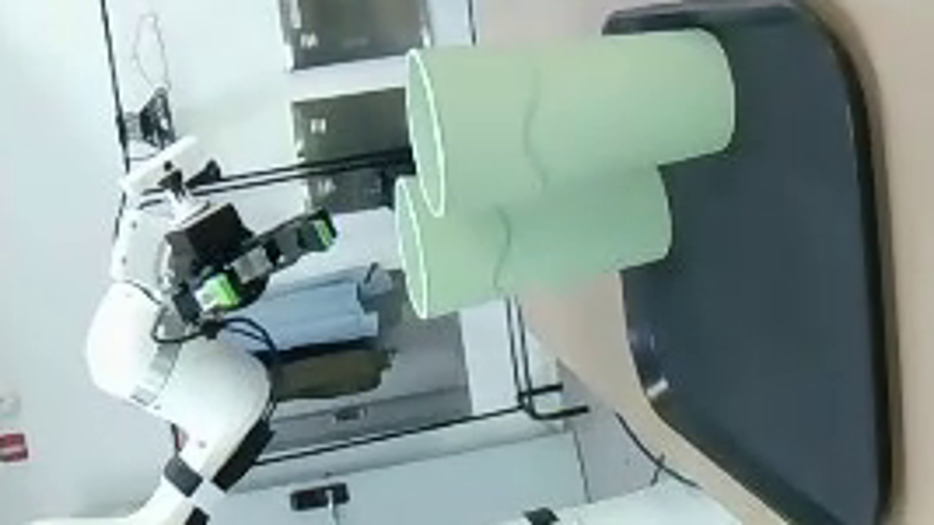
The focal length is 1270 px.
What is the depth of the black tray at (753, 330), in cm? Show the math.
Physical span ≈ 26.5 cm
Edges: (729, 3), (775, 508)
Apparent span = √((775 − 729)² + (508 − 3)²) = 507 px
Depth = focal length × physical span / apparent span = 1270 × 26.5 / 507 = 66.4 cm
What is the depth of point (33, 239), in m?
4.125
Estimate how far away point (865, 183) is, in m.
0.514
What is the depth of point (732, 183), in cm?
65.8
